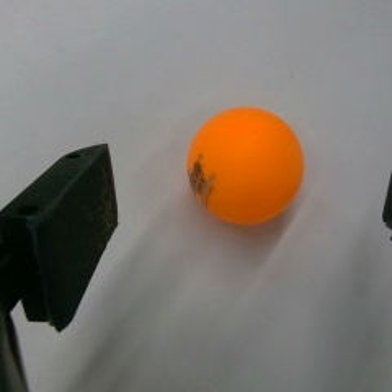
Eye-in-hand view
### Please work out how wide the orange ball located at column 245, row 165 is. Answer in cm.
3.7 cm

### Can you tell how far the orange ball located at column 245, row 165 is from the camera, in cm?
10.5 cm

